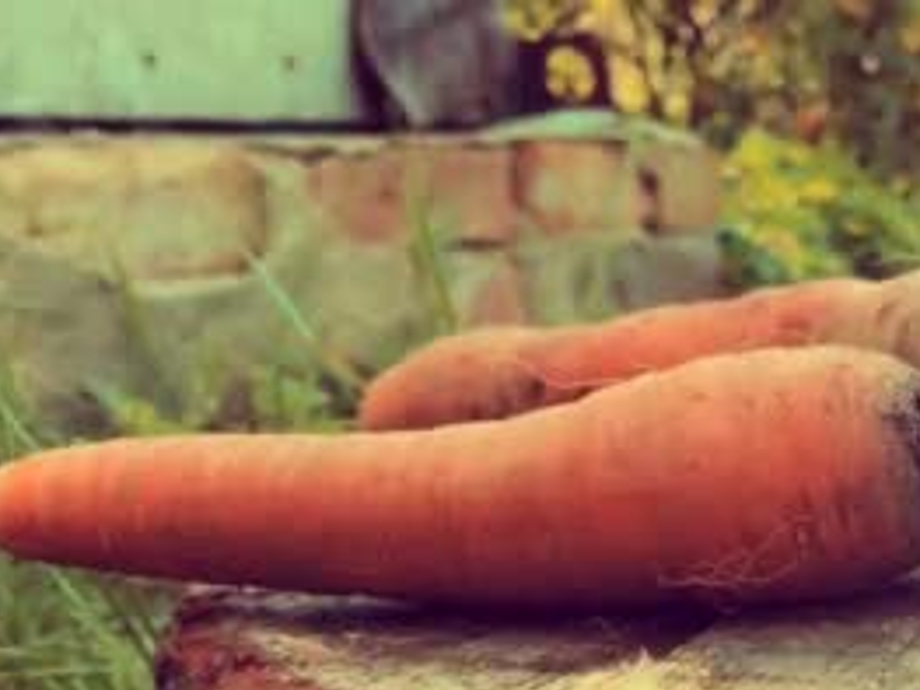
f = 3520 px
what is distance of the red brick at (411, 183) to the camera 4.12 metres
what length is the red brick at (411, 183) 0.24 metres
